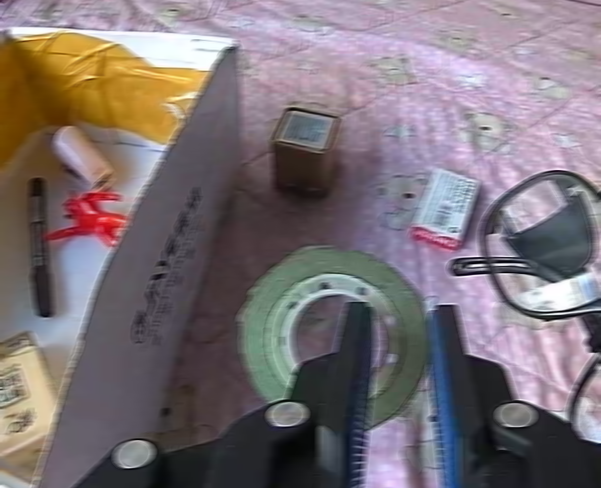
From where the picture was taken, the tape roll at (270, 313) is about 12.7 cm away.
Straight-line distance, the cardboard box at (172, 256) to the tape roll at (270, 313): 17.0 cm.
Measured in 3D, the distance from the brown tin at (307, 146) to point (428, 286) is 13.8 cm.
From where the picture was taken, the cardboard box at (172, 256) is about 28.3 cm away.
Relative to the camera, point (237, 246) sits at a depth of 37.5 cm.
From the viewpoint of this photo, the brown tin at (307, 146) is 37.2 cm away.
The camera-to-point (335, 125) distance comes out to 38.7 cm.
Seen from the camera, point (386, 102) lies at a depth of 47.7 cm.
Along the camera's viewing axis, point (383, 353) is 12.7 cm out.
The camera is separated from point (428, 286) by 35.6 cm.
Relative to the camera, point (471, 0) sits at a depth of 62.9 cm.
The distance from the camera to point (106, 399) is 21.4 cm.
